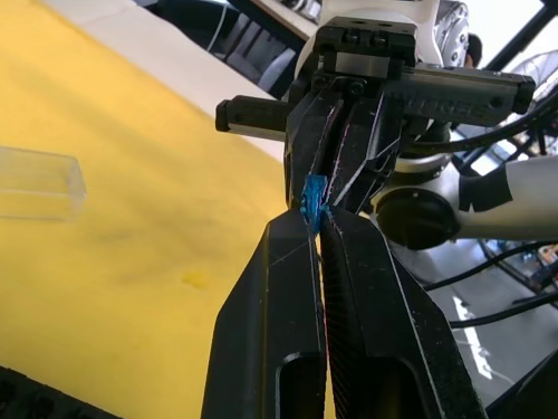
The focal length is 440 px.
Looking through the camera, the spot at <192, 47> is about 64.1 cm away.
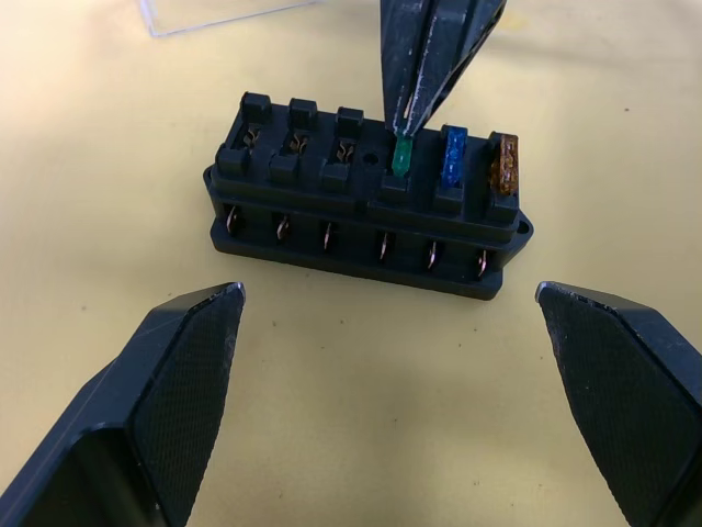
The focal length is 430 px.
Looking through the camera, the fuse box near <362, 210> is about 12.7 cm away.
